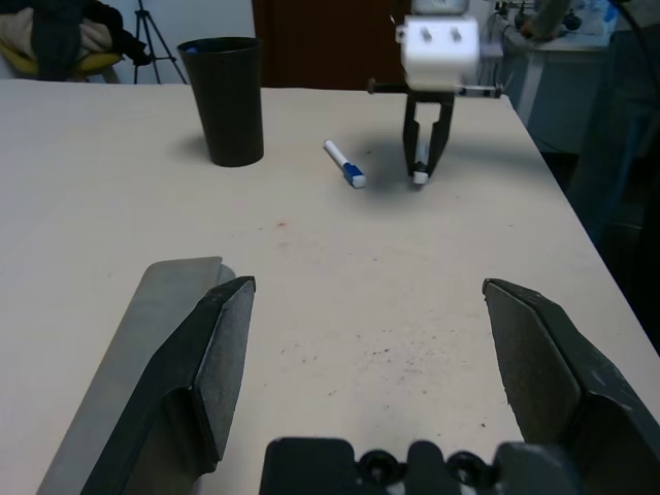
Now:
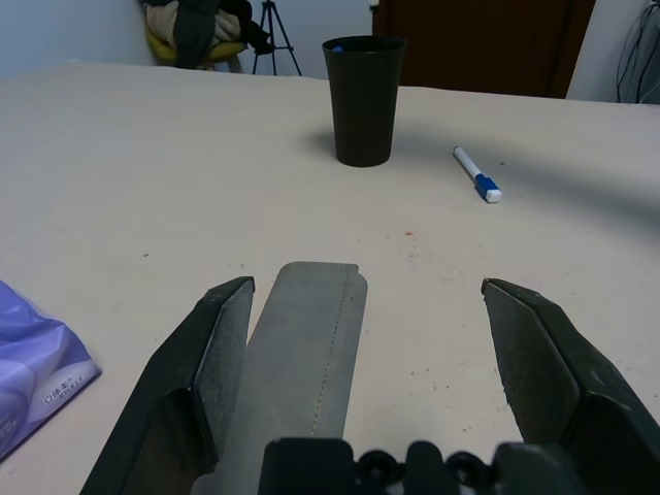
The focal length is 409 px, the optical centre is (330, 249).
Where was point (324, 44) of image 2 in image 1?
[180, 46]
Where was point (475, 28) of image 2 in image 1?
[352, 33]
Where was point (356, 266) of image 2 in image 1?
[220, 258]
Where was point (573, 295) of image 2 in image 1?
[426, 259]
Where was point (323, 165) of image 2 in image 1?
[197, 168]
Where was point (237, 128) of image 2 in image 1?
[105, 139]
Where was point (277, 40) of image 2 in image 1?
[157, 50]
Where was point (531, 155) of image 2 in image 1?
[394, 143]
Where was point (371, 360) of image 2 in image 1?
hidden
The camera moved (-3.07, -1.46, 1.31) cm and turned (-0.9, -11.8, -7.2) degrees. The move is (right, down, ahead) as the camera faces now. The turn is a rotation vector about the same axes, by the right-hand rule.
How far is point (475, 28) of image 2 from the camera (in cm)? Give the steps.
Same point in image 1: (352, 33)
Lens distortion: small
Without the rotation = (352, 33) rotated by (0.9, 11.8, 7.2) degrees = (468, 26)
Shift in x = 468 − 475 = -7 px, too small to triangulate
Depth by eye ≈ 177.4 cm
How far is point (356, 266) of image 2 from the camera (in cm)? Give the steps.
Same point in image 1: (220, 258)
Lens distortion: small
Without the rotation = (220, 258) rotated by (0.9, 11.8, 7.2) degrees = (307, 243)
Shift in x = 307 − 356 = -49 px
Pixels from centre = 307 − 330 = -23 px
Depth = (focal length × move right − pixels from centre × move ahead) / shift = (409 × (-3.07) − (-23) × 1.31) / (-49) = (-1255.63 − (-30.13)) / (-49) = -1225.5 / (-49) = 25.0 cm
